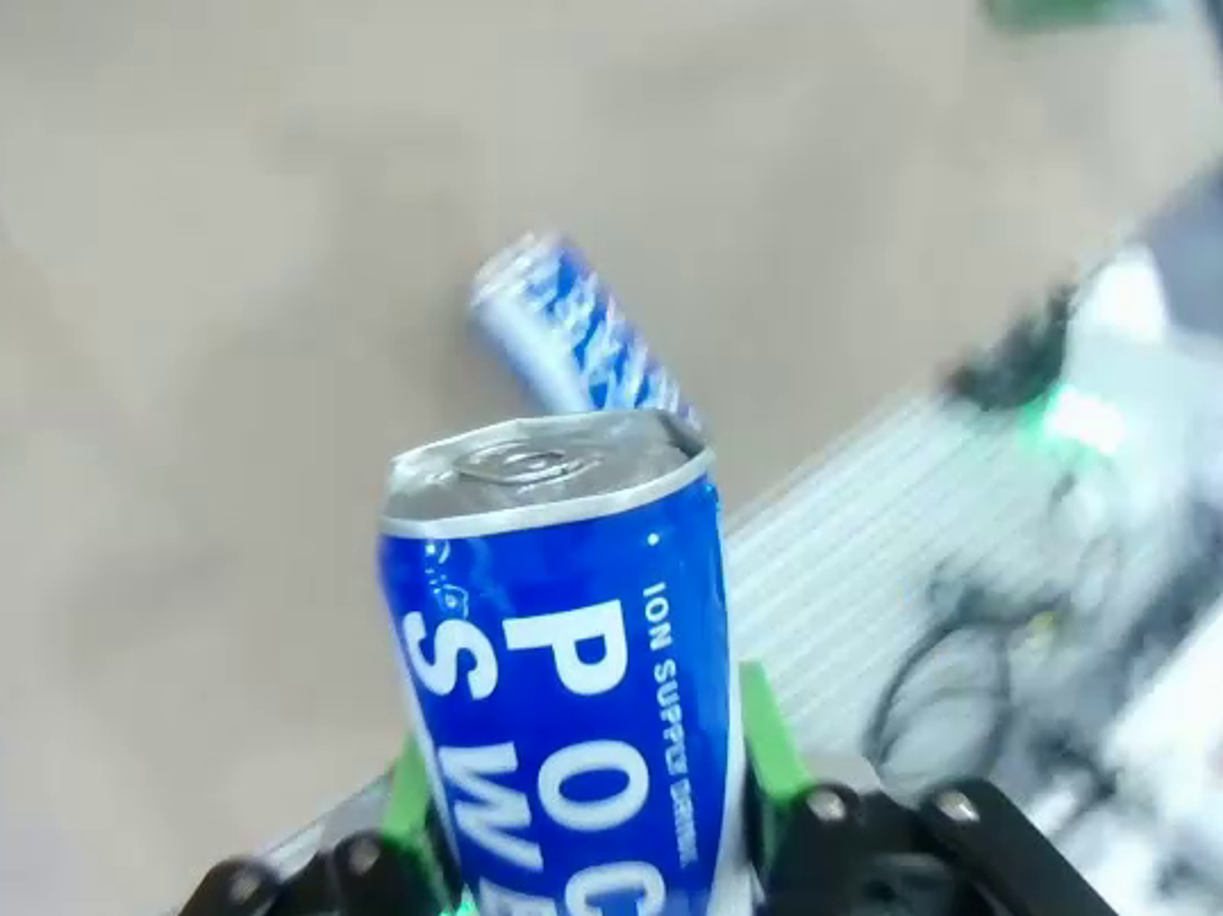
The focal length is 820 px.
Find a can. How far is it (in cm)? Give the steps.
Pixel: (542, 305)
Endpoints: (530, 389), (624, 318)
Apparent size = √((624 - 530)² + (389 - 318)²) = 118 px
True size ≈ 5.4 cm
Depth = focal length × true size / apparent size = 820 × 5.4 / 118 = 37.5 cm
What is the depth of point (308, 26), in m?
0.324
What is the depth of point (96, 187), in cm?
31.1
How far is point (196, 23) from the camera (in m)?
0.306
